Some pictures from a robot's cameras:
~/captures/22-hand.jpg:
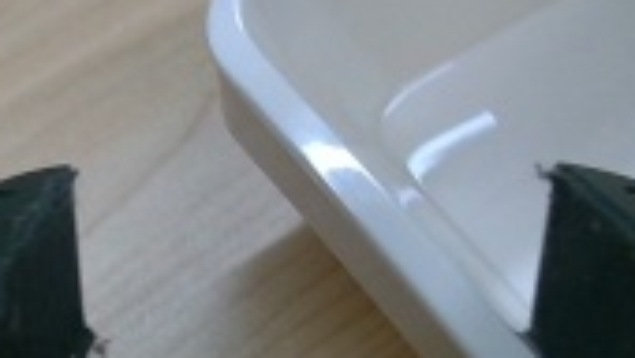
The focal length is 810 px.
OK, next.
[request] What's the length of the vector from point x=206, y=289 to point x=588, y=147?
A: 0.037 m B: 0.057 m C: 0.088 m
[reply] C
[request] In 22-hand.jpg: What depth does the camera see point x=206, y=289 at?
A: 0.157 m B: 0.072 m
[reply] A
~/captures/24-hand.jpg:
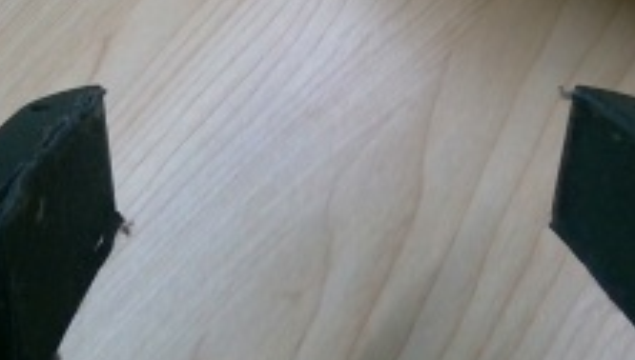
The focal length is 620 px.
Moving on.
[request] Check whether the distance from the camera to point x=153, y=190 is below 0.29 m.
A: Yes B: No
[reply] A
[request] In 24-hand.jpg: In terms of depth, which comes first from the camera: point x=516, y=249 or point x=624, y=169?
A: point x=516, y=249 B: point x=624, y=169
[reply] B
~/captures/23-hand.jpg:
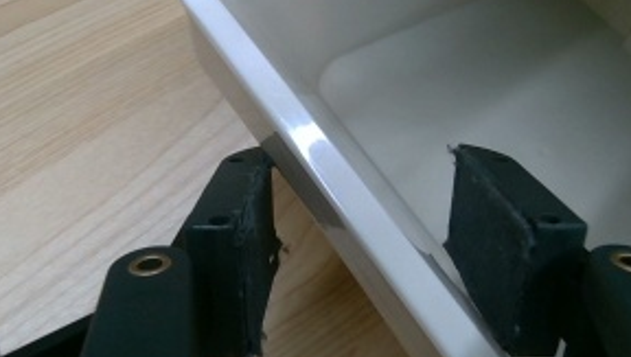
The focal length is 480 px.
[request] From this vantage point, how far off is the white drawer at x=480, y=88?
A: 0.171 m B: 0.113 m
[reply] A
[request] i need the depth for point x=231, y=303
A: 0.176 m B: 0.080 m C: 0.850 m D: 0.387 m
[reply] B
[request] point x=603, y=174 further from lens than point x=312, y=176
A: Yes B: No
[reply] A
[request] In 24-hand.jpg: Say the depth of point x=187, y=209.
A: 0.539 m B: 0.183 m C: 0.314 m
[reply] B
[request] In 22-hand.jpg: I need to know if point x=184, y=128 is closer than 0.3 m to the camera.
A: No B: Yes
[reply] B
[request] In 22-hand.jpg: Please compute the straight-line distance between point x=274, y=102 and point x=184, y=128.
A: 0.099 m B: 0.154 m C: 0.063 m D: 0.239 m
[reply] C
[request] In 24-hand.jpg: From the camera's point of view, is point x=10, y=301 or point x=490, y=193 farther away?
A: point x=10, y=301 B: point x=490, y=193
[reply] B
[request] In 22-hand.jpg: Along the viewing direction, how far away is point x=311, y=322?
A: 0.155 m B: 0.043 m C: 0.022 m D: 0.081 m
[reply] A
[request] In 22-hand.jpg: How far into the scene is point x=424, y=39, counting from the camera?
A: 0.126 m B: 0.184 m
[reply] B
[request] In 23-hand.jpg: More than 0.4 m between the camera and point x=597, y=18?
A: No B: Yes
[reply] A
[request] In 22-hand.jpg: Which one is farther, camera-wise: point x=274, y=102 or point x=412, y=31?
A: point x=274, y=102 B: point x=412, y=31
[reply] B
